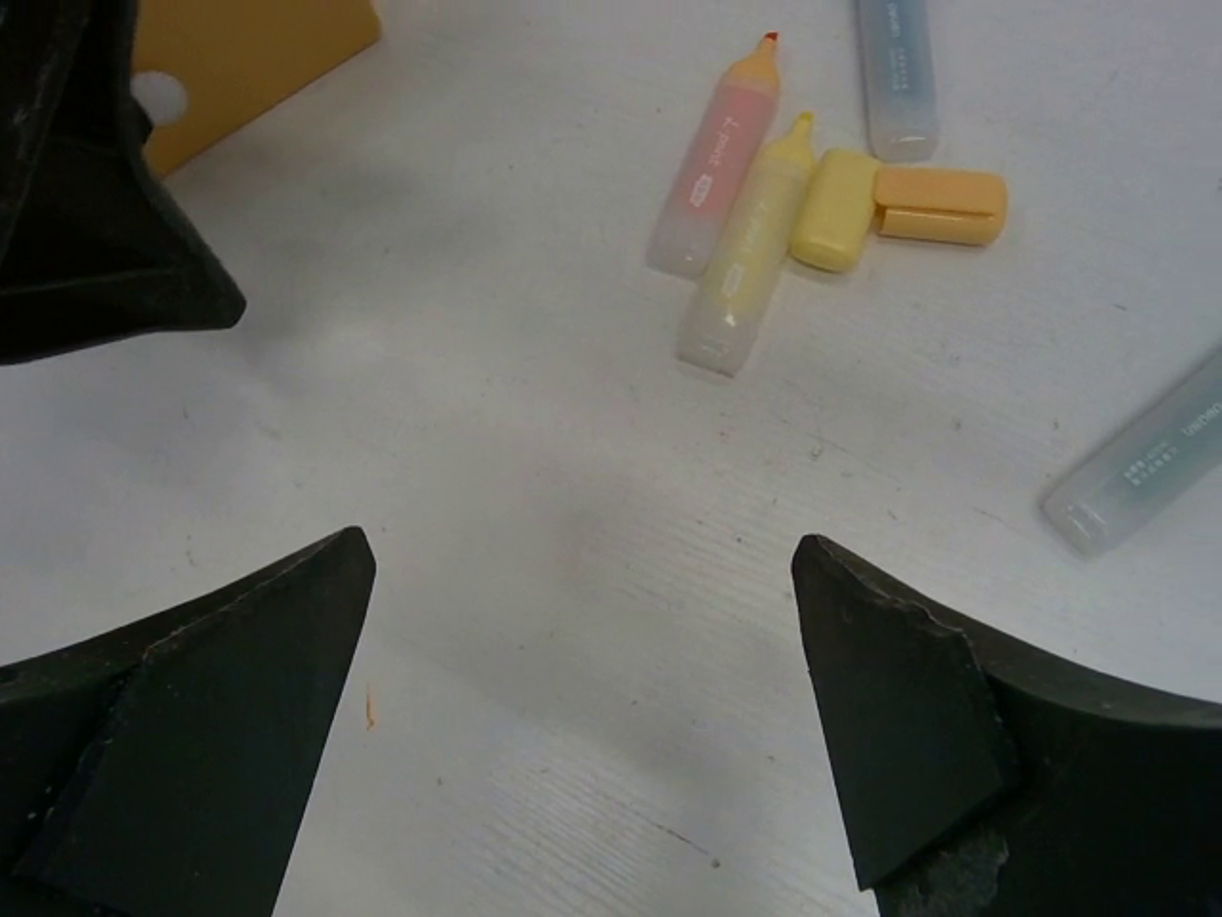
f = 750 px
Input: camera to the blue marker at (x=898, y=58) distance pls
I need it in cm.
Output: 26.7
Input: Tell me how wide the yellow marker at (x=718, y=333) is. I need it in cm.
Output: 2.2
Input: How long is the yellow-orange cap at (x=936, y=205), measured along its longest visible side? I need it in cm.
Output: 4.3
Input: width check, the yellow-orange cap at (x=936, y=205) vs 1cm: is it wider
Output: Yes.
